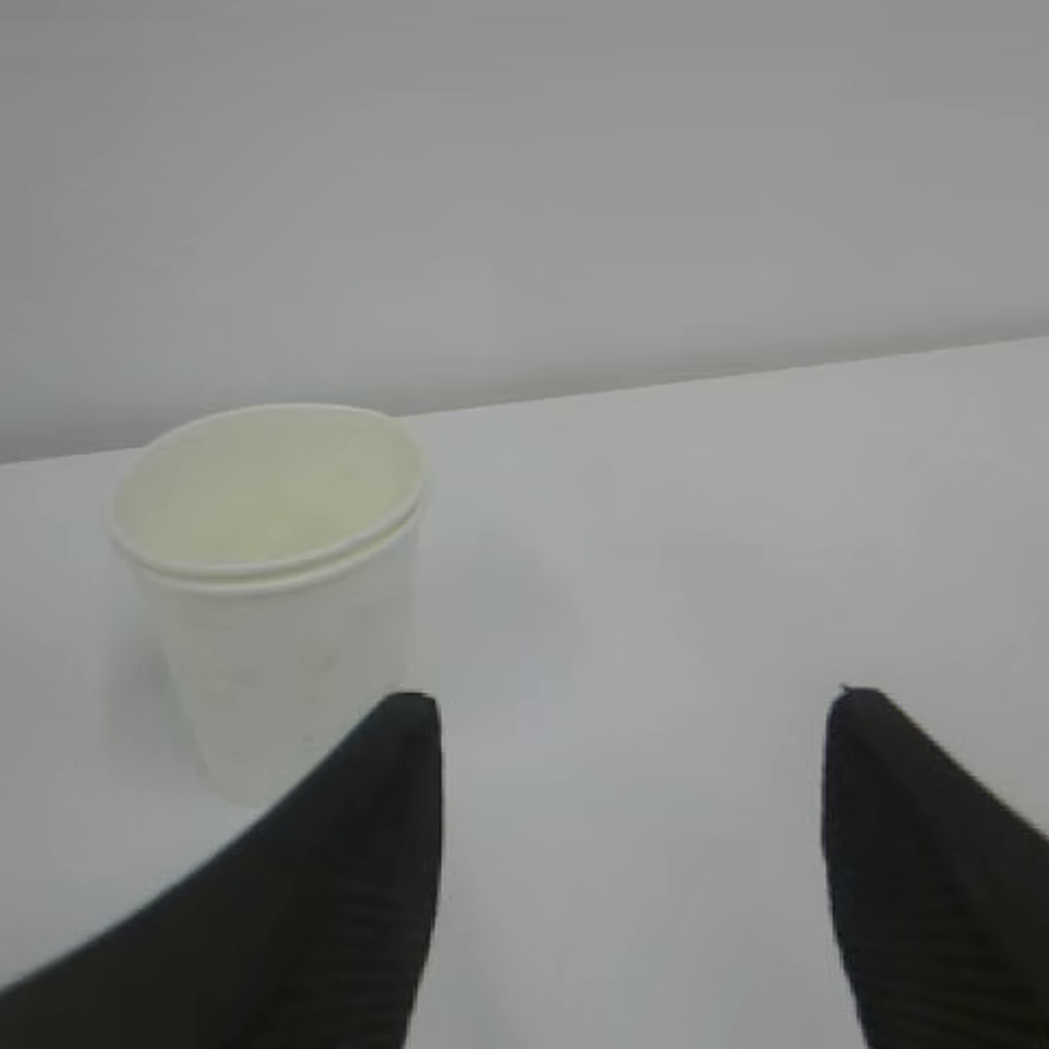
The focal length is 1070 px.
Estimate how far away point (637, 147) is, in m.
0.461
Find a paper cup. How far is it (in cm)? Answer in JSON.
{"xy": [269, 597], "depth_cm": 23.4}
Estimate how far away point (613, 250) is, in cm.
48.6
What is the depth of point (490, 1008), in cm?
24.2
